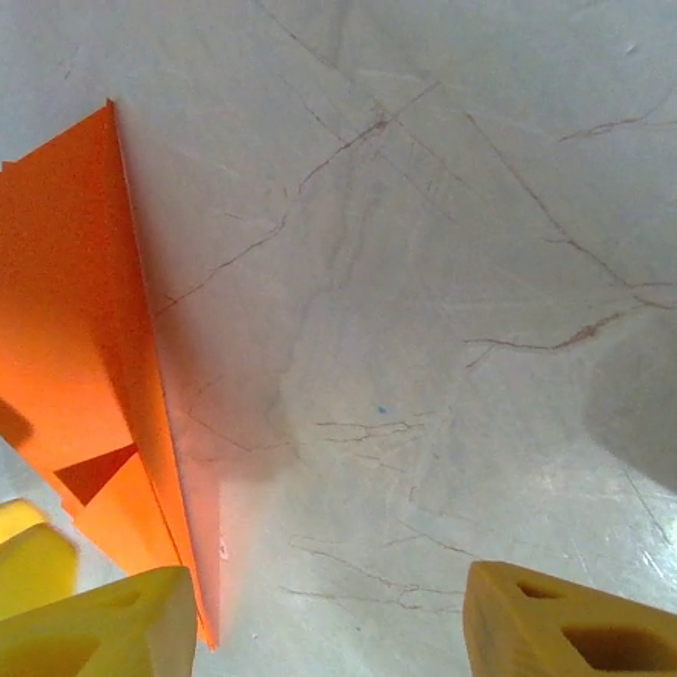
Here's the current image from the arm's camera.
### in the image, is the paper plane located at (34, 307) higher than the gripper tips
yes

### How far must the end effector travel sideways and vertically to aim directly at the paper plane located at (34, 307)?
left: 9.3 cm, up: 0.6 cm

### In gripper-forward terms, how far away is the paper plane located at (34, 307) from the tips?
around 11.3 cm

